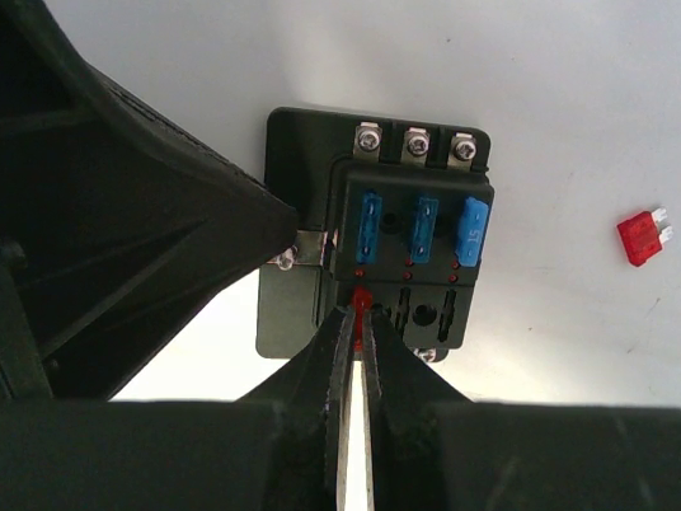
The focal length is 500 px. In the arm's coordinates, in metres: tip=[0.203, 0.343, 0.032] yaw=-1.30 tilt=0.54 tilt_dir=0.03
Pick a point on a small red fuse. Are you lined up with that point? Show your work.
Small red fuse: pixel (646, 231)
Going straight down, the gripper lands at: (339, 281)
Error right in the picture ≈ 0.114 m
Error up in the picture ≈ 0.013 m
Picture right, in the arm's axes = (cos(yaw), sin(yaw)) = (cos(-1.30), sin(-1.30)) = (0.267, -0.964)
Picture up, in the arm's axes = (-sin(yaw), cos(yaw)) = (0.964, 0.267)
Move = error right × picture right + error up × picture up = 0.114 × (0.267, -0.964) + 0.013 × (0.964, 0.267) = (0.043, -0.106) m
Target = tip + move = (0.203, 0.343) + (0.043, -0.106) = (0.246, 0.237) m
Distance to move = √(0.043² + (-0.106)²) = 0.114 m
Lined up (within 0.02 m)? 0.114 ≥ 0.02, so no
